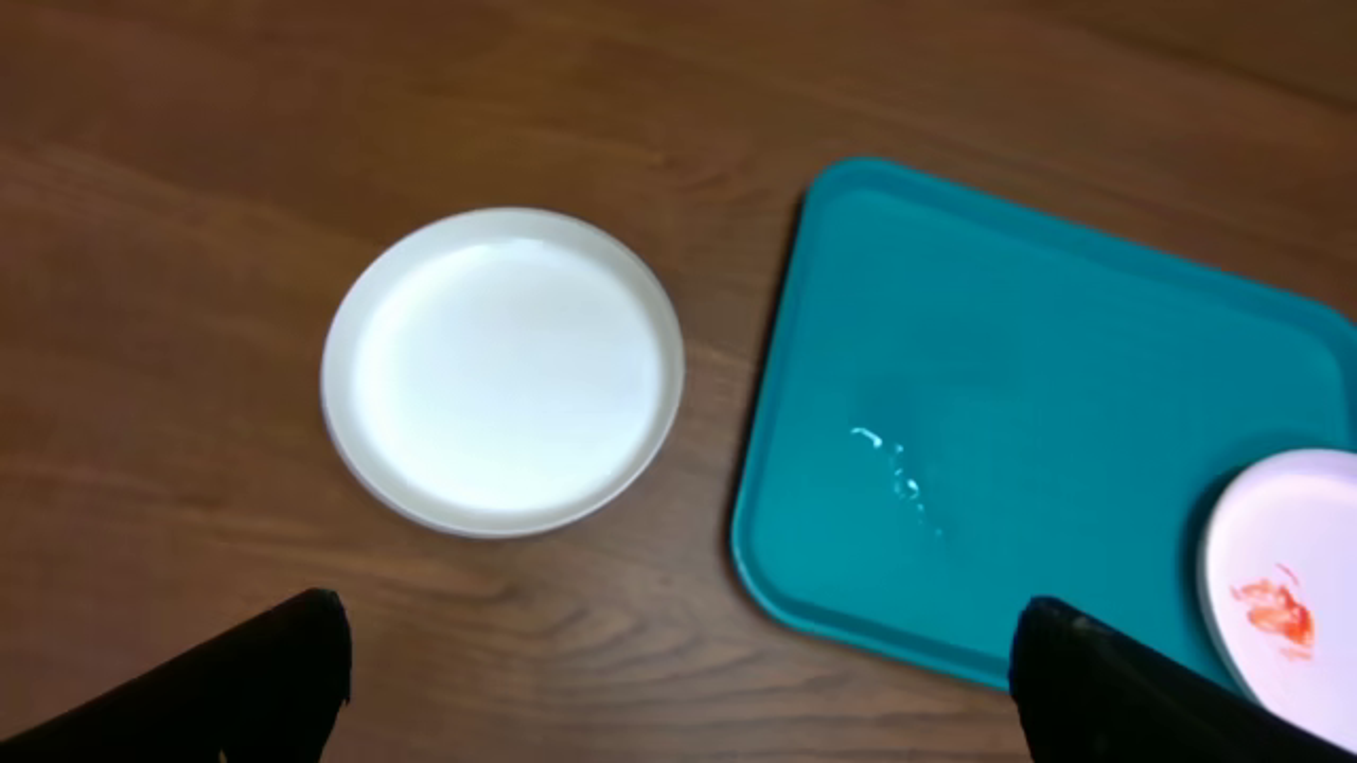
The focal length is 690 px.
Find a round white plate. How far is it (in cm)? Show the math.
Position in the image: (501, 374)
Endpoints: (378, 497), (627, 248)
Size in the image = √((627 - 378)² + (497 - 248)²) = 352 px
True size ≈ 18.6 cm
Depth = focal length × true size / size in the image = 690 × 18.6 / 352 = 36.5 cm
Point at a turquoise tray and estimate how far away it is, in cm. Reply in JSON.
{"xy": [1033, 380], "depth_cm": 43.3}
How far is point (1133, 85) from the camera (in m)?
0.54
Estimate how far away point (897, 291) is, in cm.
44.0
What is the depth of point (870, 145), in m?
0.48
